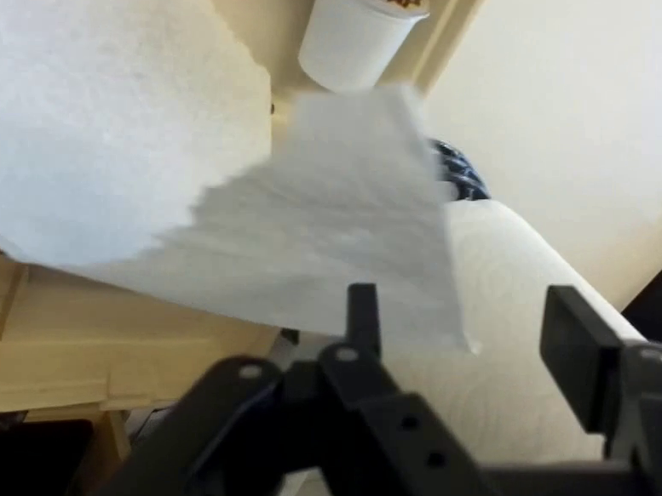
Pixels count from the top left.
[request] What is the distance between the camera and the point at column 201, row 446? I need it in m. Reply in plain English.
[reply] From where the picture was taken, the point at column 201, row 446 is about 0.096 m away.
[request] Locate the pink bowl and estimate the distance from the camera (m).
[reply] I can't tell, because I don't see any pink bowl.
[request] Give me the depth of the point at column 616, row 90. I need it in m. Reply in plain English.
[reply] The point at column 616, row 90 has a depth from the camera of 0.424 m.
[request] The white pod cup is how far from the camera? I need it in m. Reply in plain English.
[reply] In this image, the depth of the white pod cup is roughly 0.262 m.
